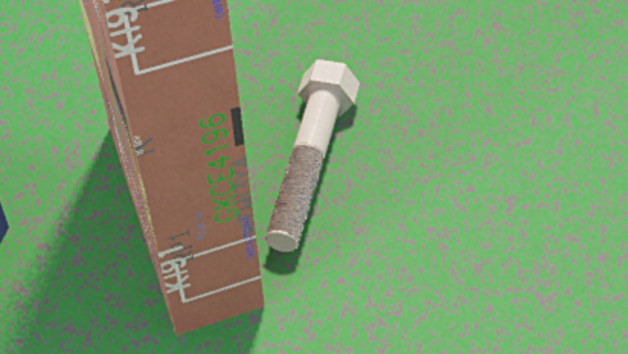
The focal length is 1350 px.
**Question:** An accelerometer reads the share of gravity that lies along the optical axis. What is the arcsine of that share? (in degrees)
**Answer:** 53

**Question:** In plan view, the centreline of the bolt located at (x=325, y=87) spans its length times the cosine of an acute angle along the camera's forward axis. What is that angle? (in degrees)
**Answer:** 17

